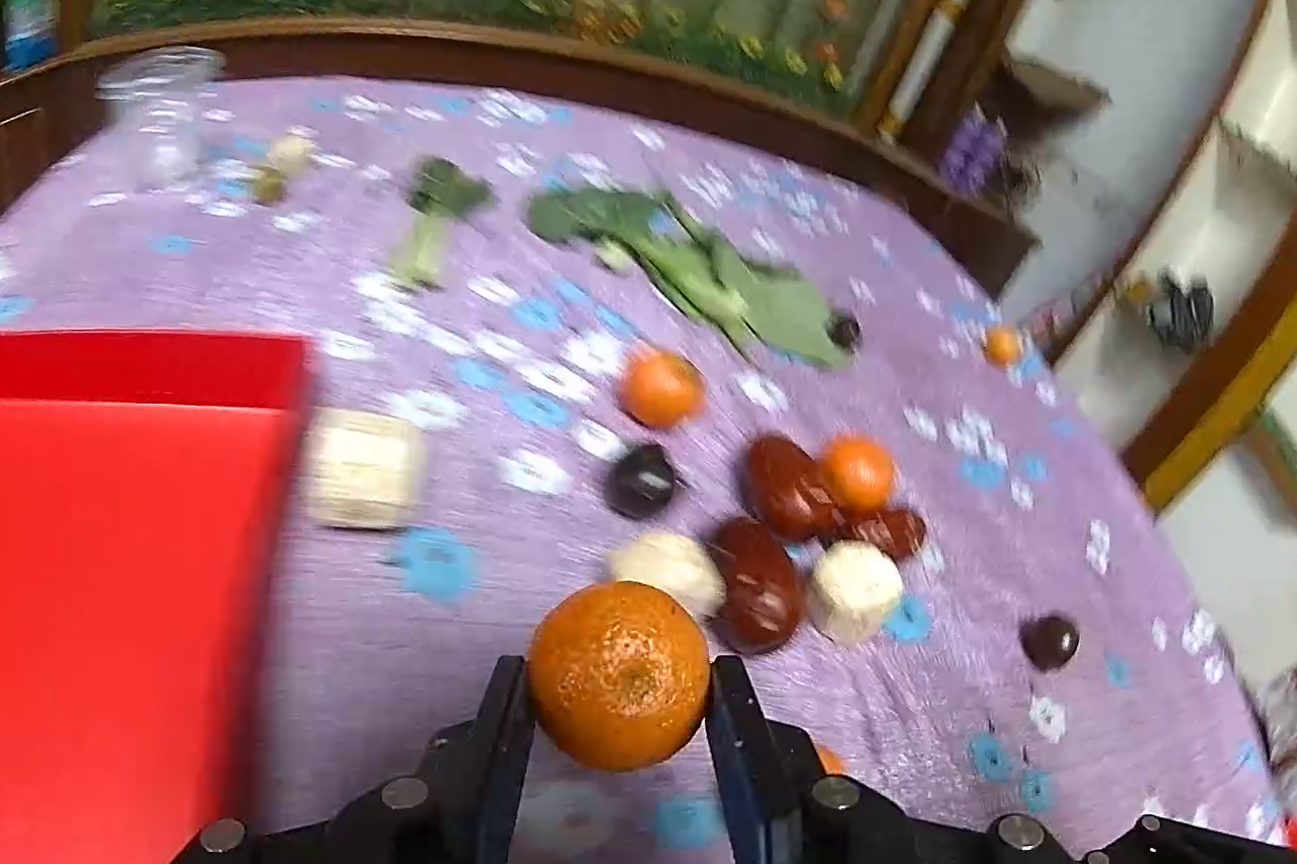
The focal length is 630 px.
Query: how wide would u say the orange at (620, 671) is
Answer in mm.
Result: Roughly 34 mm.
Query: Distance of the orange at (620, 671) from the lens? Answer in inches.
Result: The depth is 4.2 in.
